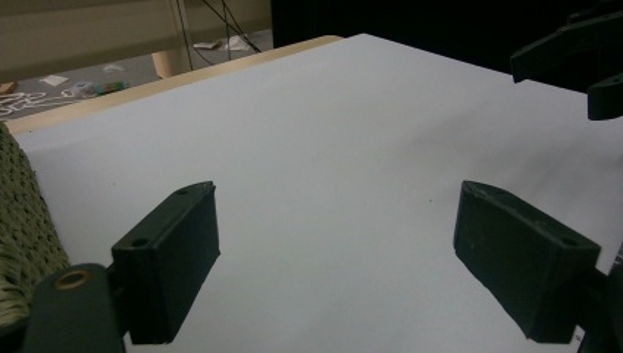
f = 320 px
From the lens, the spot at (x=103, y=244) is about 241 mm away.
The distance from the camera to the spot at (x=335, y=128) is 380 mm.
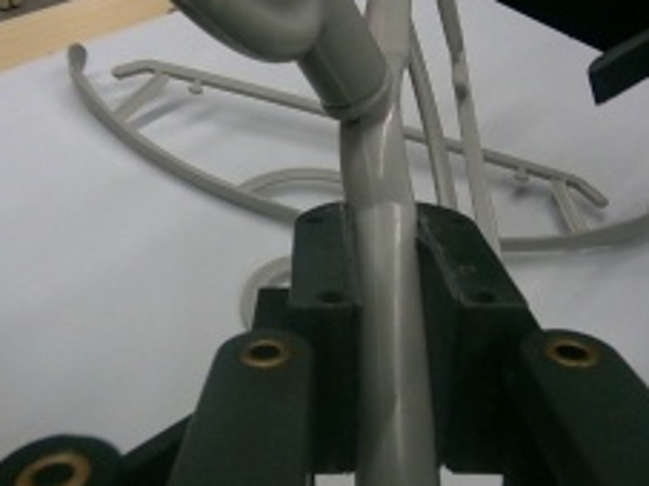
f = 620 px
From the lens, the spot at (x=498, y=138) is about 467 mm away.
The distance from the camera to the spot at (x=407, y=353) is 87 mm.
